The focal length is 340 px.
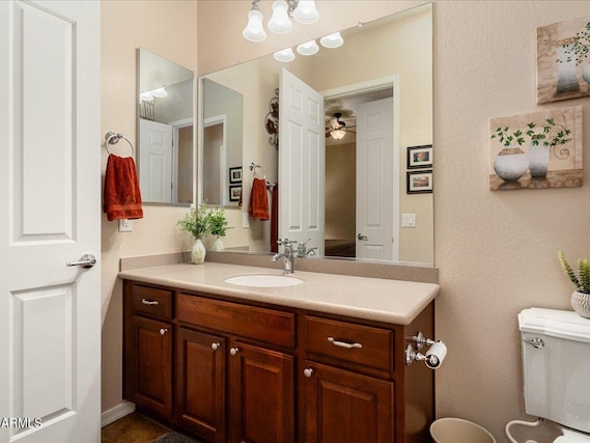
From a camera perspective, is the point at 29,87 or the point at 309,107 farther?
the point at 309,107

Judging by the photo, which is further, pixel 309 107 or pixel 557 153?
pixel 309 107

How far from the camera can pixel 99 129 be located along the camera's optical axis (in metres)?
1.67

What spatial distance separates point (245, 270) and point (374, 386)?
1.11 meters

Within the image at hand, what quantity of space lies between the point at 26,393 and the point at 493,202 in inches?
82.6

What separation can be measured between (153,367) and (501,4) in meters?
2.37

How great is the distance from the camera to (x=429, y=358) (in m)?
1.19

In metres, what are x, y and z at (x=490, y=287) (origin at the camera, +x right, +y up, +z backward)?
(0.84, -0.28, -1.46)

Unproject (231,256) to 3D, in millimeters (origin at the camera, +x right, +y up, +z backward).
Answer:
(-418, -233, -2274)

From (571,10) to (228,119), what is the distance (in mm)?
1840

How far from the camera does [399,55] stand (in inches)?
65.8

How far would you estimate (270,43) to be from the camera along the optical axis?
6.98 feet

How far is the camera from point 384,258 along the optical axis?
172 cm

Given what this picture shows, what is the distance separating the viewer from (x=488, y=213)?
1.46 meters

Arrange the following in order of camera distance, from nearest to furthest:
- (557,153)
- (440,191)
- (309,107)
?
(557,153) < (440,191) < (309,107)

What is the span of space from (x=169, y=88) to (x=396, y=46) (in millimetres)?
1421

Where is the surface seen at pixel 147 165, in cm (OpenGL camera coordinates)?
(-90, 34, -211)

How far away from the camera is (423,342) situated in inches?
51.9

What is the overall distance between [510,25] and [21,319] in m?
2.35

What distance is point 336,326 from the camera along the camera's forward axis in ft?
4.05

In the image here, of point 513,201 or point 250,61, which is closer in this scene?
point 513,201

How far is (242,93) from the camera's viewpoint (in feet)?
7.48

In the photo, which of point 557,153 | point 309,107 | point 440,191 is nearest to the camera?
point 557,153
